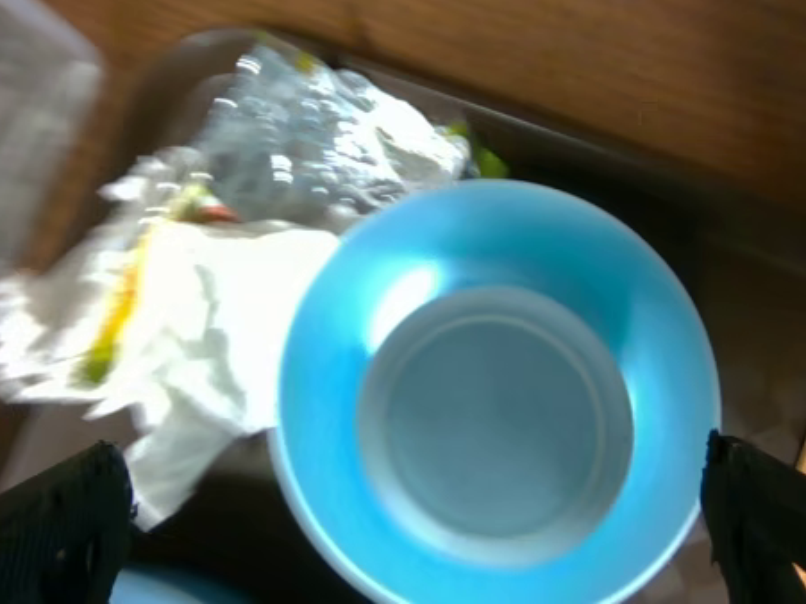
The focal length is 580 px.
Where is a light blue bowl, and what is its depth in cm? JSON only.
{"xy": [503, 254], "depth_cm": 17.4}
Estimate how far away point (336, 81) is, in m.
0.20
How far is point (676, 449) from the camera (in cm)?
15.0
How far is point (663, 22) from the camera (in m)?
0.21
